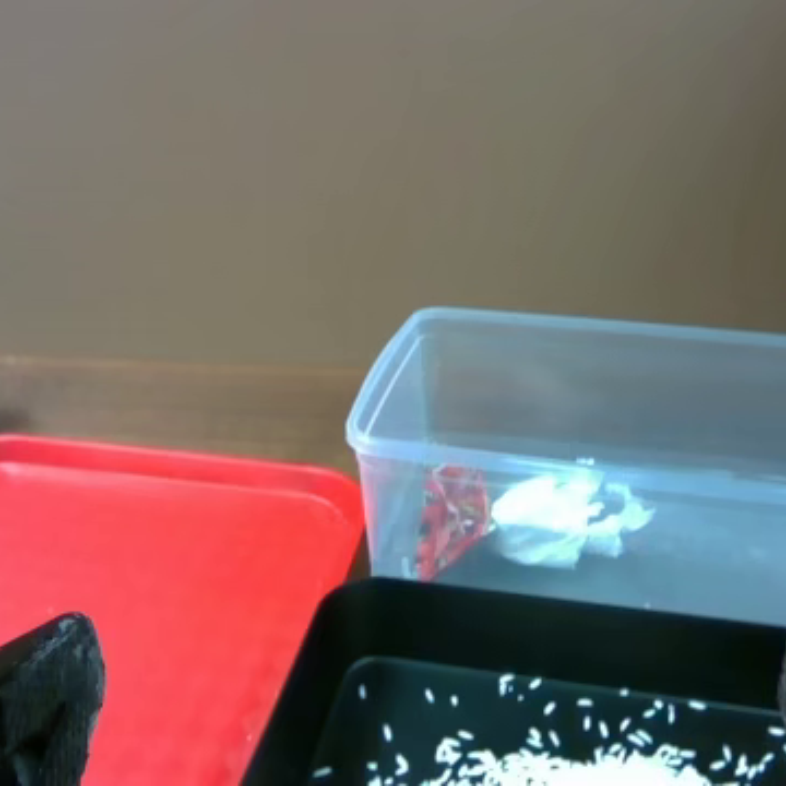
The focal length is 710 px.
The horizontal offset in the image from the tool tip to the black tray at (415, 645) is 1.3 centimetres left.
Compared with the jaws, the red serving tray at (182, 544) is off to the left.
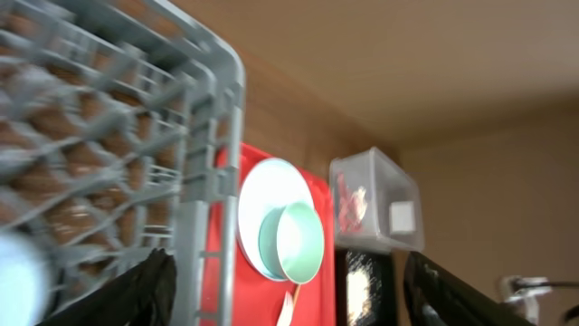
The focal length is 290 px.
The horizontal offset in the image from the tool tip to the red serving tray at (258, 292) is 4.4 centimetres left.
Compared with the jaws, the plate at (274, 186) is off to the left.
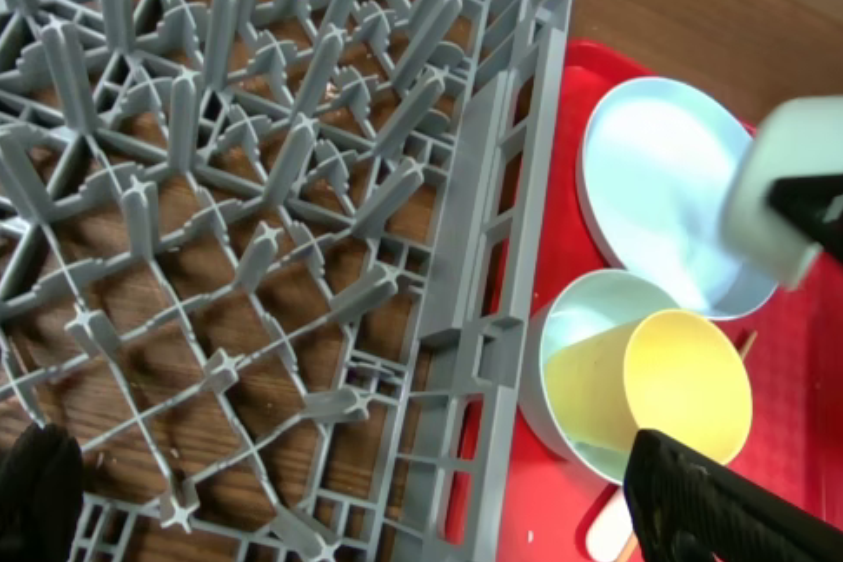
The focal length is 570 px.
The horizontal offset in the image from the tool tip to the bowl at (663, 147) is 23.4 centimetres right.
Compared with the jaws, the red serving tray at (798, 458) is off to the right.
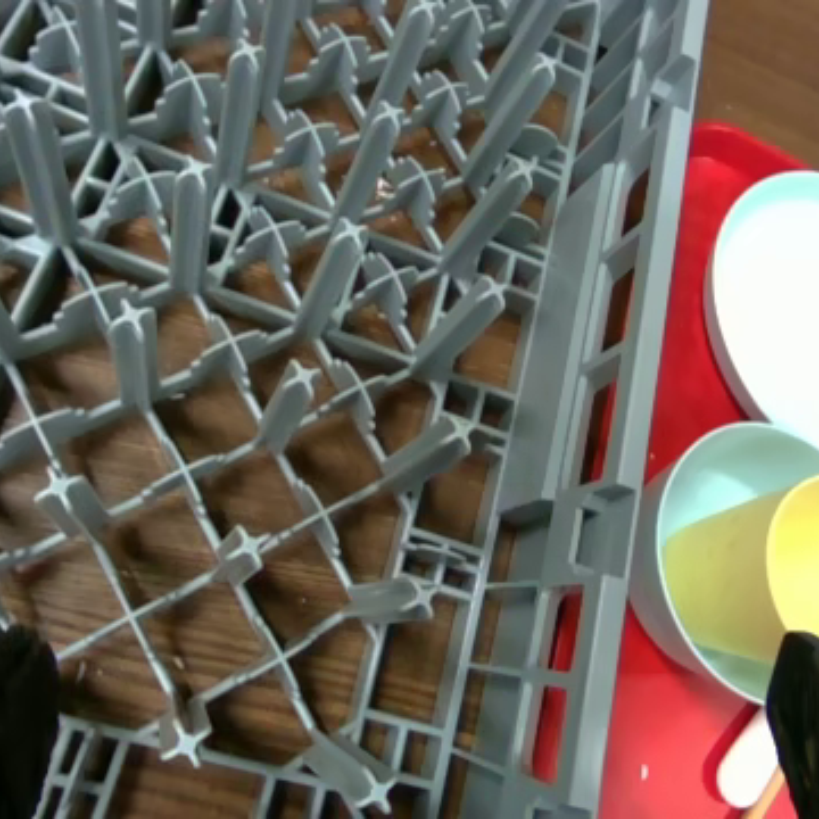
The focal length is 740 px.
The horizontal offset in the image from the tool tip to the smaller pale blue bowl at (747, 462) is 15.7 centimetres right.
